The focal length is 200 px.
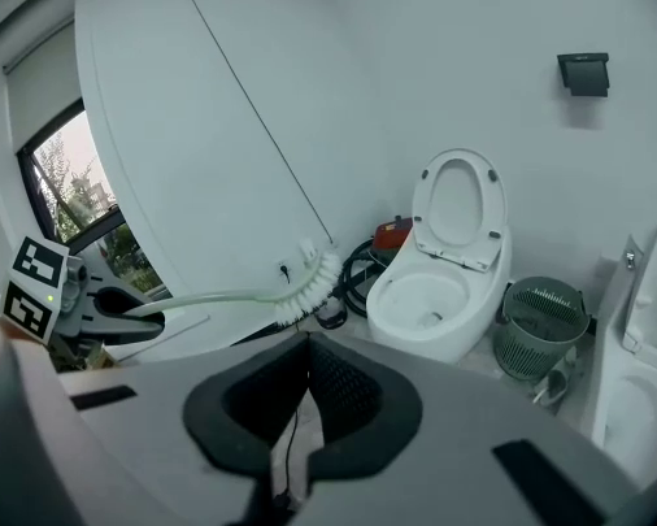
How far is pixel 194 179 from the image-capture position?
0.756m

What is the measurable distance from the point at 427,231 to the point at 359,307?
2.129ft

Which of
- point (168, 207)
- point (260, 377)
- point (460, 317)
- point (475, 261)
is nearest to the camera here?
point (260, 377)

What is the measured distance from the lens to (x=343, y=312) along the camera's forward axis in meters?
1.179

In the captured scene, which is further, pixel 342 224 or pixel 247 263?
pixel 342 224

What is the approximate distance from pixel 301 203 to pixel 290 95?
1.992 ft

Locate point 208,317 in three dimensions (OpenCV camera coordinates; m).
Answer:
(-0.671, 0.324, 0.990)

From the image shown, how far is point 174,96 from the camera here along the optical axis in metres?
0.560

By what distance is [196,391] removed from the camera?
5.2 centimetres

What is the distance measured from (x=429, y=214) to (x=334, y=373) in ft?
2.702

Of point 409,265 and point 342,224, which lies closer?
point 409,265

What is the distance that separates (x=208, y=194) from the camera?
814mm

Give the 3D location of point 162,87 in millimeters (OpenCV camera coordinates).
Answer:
(-764, -801, 512)

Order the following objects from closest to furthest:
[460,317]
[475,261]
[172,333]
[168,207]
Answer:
1. [460,317]
2. [475,261]
3. [168,207]
4. [172,333]

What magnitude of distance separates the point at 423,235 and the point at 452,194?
0.216 m

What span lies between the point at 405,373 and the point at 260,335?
4.195ft

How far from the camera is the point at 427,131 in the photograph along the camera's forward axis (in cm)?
87.5

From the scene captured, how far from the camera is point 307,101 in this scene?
0.868 metres

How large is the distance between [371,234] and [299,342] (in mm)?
1363

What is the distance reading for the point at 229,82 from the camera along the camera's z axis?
25.71 inches

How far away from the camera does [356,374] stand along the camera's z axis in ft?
0.242

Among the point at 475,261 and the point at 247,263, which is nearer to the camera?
the point at 475,261

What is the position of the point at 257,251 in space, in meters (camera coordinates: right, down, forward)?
(-0.389, -0.060, 1.037)
